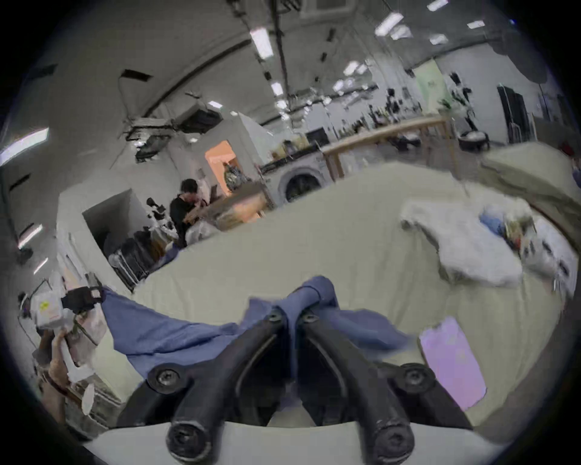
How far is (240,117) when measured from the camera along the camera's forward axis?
5251mm

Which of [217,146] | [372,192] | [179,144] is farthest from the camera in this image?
[217,146]

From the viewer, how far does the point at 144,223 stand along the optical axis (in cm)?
400.9

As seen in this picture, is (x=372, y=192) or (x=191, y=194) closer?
(x=372, y=192)

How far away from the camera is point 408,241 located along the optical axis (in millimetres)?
360

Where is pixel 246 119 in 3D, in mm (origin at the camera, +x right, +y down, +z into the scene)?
(-1745, -4502, 5754)

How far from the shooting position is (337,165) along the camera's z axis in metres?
1.516

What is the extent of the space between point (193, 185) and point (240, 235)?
131.4cm

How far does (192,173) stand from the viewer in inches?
213.79

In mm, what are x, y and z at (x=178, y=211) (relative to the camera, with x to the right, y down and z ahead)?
(-1314, -250, 1745)

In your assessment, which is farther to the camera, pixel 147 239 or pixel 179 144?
pixel 179 144

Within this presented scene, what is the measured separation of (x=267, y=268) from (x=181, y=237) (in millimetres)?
1864

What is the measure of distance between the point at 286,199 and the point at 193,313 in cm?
132.2

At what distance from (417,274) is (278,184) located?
1.421 meters

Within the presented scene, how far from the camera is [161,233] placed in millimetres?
4304

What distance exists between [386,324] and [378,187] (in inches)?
24.94

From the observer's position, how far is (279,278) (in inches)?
18.75

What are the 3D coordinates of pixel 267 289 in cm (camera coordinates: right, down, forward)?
(-6.3, 15.7, 45.6)

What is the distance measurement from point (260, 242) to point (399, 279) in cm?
55.5

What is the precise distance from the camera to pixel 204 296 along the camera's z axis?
54.4cm

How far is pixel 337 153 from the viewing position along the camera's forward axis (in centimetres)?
143.9

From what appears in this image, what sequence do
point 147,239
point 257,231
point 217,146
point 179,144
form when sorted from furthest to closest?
point 217,146 > point 179,144 > point 147,239 > point 257,231
